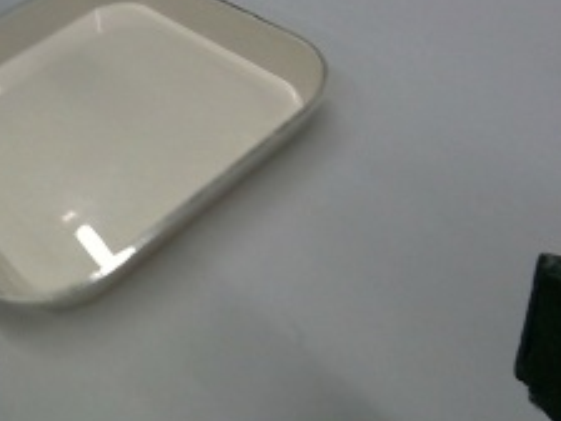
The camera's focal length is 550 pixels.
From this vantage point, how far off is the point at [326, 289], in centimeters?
~17.2 cm
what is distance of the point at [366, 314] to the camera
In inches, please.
~6.6 in
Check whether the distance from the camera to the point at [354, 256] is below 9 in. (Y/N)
Y
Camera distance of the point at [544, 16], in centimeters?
~25.6 cm
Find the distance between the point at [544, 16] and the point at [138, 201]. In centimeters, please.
~19.3 cm
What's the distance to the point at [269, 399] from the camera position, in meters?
~0.150 m
